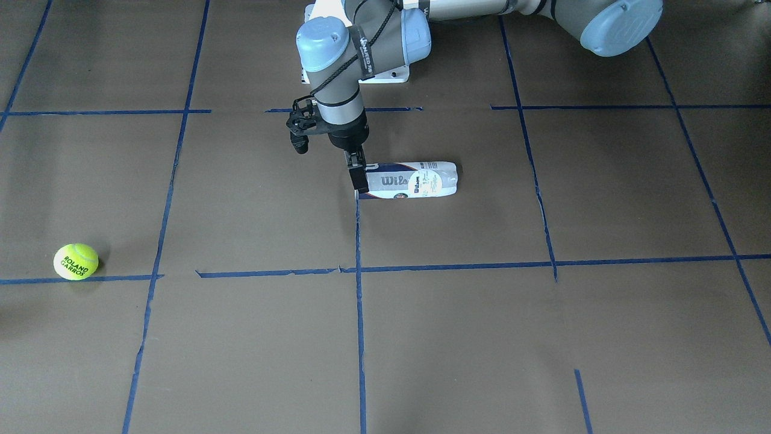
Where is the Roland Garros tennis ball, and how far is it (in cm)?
(77, 261), 75.9 cm
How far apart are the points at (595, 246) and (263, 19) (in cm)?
99.0
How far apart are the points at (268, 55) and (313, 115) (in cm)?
45.1
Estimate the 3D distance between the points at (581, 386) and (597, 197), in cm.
40.7
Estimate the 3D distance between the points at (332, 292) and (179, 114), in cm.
55.9
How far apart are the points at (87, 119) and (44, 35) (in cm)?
29.6
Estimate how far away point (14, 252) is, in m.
0.815
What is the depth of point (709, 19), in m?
1.189
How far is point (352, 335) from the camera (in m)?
0.781
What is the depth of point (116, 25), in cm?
106.8
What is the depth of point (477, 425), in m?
0.727
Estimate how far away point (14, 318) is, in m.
0.765
